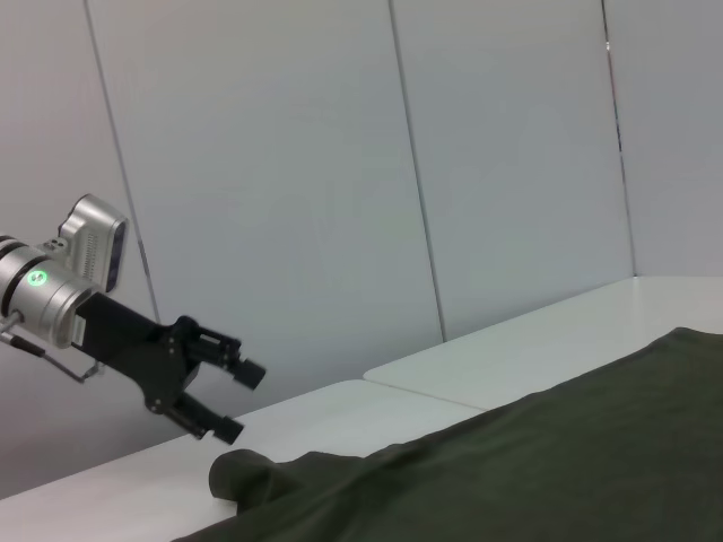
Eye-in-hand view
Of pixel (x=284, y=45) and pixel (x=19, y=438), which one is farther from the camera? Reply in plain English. I think pixel (x=284, y=45).
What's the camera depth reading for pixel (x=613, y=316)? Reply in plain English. Pixel (x=613, y=316) sits about 1000 millimeters away.
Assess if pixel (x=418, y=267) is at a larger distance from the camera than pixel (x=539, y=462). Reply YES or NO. YES.
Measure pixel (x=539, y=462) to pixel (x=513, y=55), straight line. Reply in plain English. roughly 729 millimeters
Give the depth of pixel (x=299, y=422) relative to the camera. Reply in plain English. Estimated at 775 millimeters.
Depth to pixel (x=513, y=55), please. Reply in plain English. Its depth is about 1085 millimeters.
